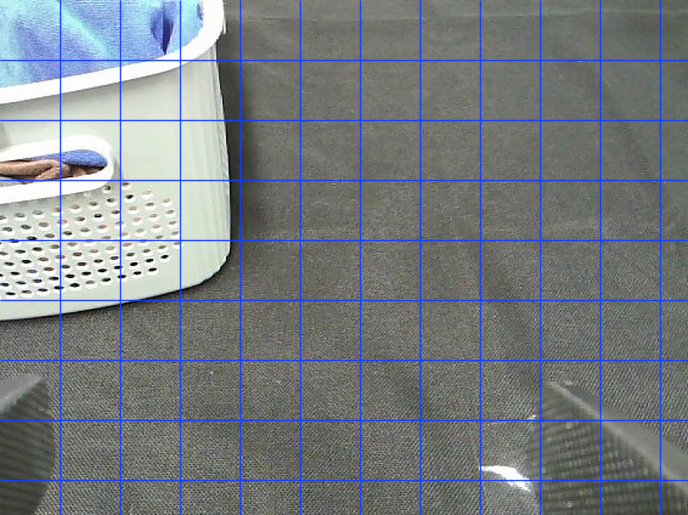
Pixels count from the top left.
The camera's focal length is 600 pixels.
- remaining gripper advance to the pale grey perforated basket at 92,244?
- approximately 10.1 inches
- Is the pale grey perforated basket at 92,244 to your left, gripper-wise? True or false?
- true
